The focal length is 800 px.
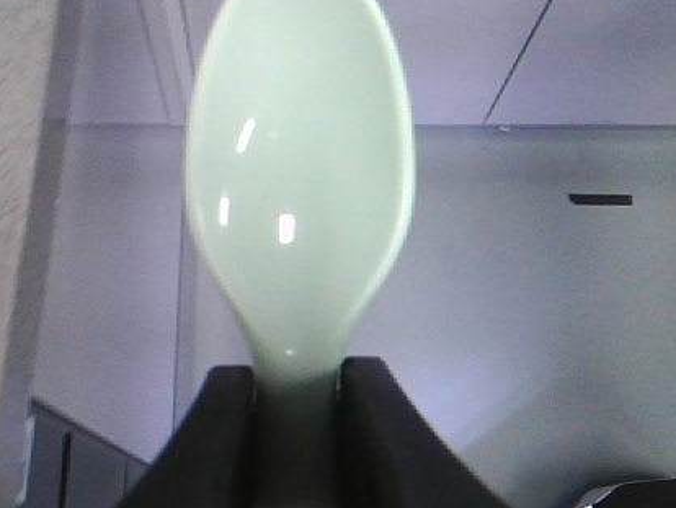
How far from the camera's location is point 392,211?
0.379 ft

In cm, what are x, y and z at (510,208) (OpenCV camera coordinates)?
(26.1, -7.0, 124.5)

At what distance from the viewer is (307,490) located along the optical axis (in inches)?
4.54

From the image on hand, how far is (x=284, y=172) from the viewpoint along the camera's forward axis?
0.115 meters

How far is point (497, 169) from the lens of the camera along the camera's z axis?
49.74 inches

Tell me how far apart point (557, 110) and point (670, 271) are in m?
0.321

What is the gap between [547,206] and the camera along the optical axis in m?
1.252

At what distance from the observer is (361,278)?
4.54 inches

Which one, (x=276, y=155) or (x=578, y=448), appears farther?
(x=578, y=448)

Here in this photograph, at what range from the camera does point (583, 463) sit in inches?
44.52

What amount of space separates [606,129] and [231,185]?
4.202 ft

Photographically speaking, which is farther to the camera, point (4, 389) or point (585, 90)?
point (585, 90)

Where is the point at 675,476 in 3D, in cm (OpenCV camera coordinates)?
(44.9, 29.6, 113.8)

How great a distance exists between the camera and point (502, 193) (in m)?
1.251

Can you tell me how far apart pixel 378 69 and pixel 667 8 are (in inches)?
33.86

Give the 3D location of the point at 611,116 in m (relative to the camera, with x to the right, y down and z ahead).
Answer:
(0.382, -0.193, 1.155)

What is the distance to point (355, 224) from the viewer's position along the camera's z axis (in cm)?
11.6

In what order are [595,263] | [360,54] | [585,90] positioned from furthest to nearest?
[595,263]
[585,90]
[360,54]

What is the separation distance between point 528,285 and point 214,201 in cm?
113.2

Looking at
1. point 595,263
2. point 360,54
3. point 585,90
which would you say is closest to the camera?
point 360,54

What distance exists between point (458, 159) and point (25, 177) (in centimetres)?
99.5

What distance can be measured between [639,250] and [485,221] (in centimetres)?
23.0

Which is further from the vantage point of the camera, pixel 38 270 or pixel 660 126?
pixel 660 126
